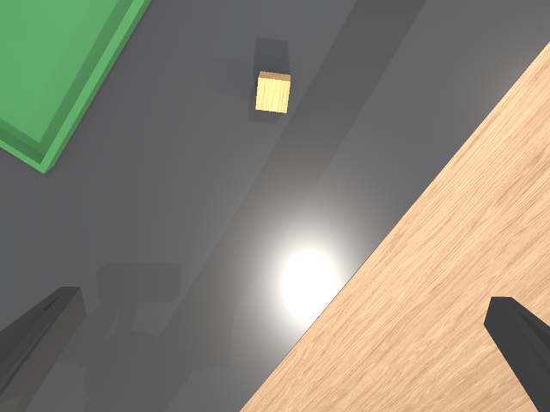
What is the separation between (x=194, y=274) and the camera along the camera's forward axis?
46.2 cm

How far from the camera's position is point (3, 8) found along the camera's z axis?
334 mm

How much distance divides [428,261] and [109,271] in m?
1.316

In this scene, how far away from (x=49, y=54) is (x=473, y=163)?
4.259 ft

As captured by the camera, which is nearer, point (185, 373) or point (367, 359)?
point (185, 373)

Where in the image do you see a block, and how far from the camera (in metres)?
[272,92], 0.337 metres

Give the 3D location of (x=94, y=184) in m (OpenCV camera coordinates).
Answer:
(-0.178, -0.022, 0.411)

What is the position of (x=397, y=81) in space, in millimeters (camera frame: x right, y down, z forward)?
(105, -106, 356)

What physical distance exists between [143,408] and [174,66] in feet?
1.538

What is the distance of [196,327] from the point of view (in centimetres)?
50.1

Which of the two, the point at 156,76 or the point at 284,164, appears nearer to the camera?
the point at 156,76

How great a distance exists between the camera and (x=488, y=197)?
1403mm

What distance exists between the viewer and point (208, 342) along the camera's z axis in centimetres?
51.3

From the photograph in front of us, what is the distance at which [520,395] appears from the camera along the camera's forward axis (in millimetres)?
1877

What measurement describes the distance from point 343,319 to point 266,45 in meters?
1.495

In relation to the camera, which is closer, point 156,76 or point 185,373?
point 156,76

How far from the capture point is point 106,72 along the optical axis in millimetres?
353

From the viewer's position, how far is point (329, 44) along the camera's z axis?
1.125ft
